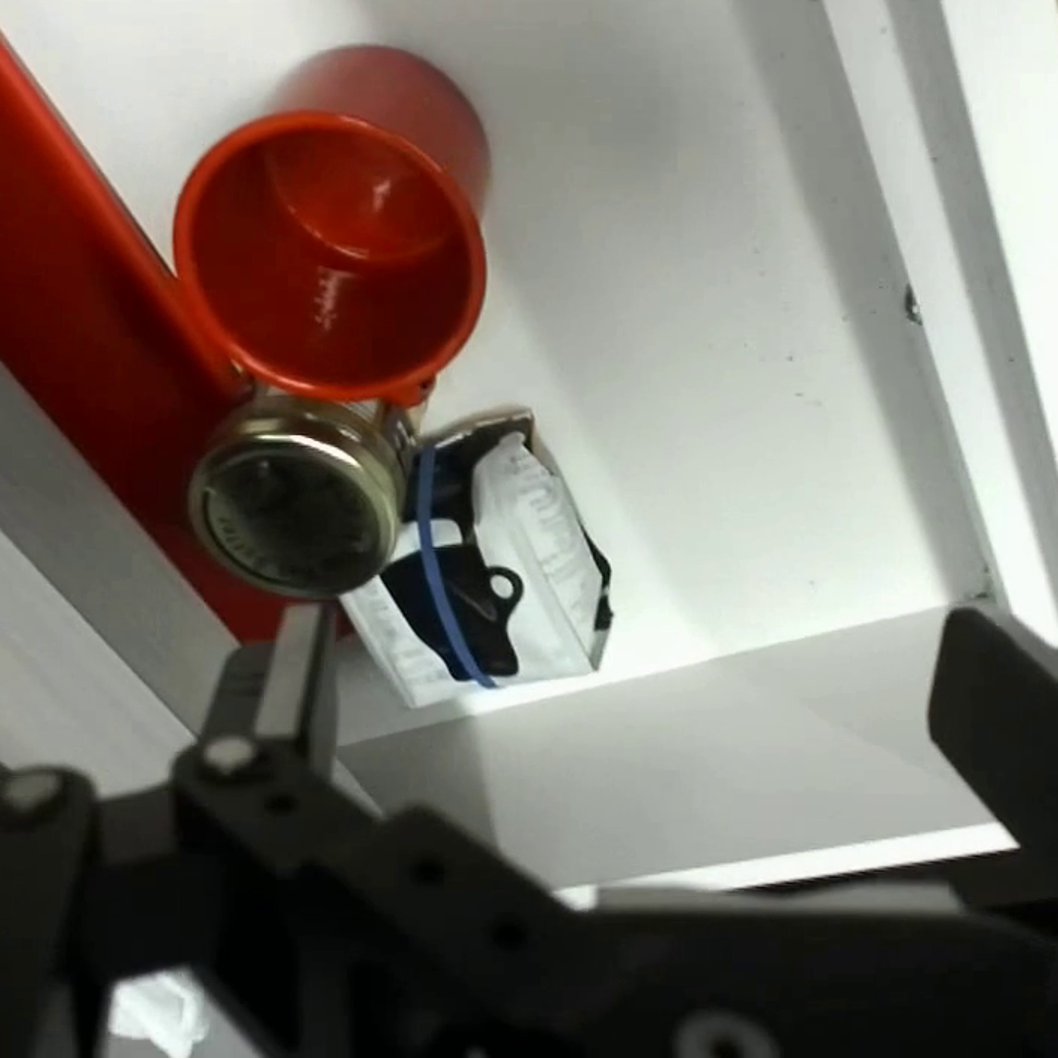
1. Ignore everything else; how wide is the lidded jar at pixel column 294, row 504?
My estimate is 7.2 centimeters.
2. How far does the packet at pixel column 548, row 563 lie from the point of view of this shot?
The packet at pixel column 548, row 563 sits about 41.6 centimeters away.
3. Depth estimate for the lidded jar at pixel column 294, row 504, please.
It's about 37.0 centimeters away.
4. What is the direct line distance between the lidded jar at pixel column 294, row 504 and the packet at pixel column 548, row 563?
It comes to 10.4 centimeters.
